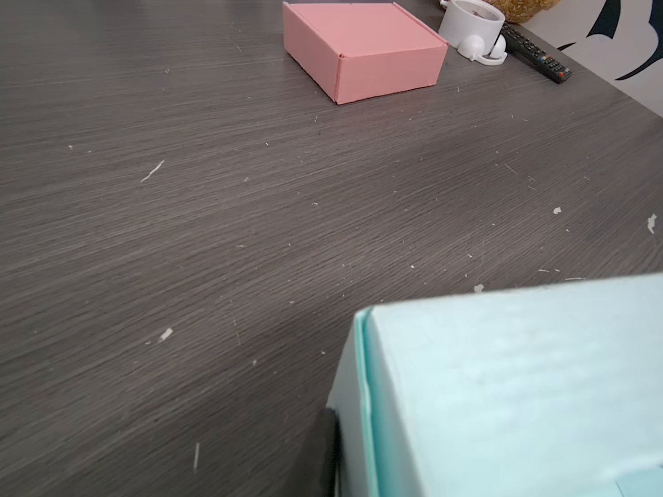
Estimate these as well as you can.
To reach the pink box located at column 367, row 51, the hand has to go right.
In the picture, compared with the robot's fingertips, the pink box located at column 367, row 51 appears higher.
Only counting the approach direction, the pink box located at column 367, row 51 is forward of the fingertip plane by 10.8 inches.
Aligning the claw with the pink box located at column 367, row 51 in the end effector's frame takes 0.4 inches right and 4.9 inches up.
